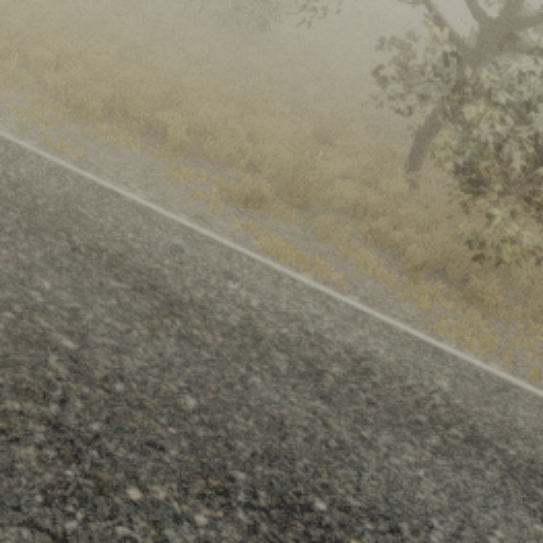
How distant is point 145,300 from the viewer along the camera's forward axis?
6052mm

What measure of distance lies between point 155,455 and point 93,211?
3409mm

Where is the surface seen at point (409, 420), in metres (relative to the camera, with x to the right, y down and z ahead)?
(1.13, 1.23, 6.30)

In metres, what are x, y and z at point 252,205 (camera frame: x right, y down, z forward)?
(-0.31, -0.99, 9.51)

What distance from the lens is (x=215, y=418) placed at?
5.15 metres

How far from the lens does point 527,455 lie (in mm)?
6674

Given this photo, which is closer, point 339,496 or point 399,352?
point 339,496

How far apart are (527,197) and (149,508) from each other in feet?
22.3

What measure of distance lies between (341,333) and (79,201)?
3164mm

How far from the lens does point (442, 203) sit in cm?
1207

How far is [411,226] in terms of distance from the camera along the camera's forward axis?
11.0m

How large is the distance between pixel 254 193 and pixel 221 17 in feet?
43.3

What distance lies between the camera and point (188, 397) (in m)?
5.20

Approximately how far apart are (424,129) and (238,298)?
7.59 m

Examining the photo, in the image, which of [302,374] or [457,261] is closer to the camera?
[302,374]

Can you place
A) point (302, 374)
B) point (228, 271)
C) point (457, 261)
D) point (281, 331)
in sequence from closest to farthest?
point (302, 374) < point (281, 331) < point (228, 271) < point (457, 261)

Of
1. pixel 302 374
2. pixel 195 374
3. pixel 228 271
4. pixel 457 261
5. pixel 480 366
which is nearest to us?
pixel 195 374

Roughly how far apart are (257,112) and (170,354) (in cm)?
925

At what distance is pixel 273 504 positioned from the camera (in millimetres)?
4695

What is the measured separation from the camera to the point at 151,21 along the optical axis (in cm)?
1892

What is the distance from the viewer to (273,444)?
5190 mm

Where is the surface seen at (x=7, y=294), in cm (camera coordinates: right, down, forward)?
(-218, 18, 523)
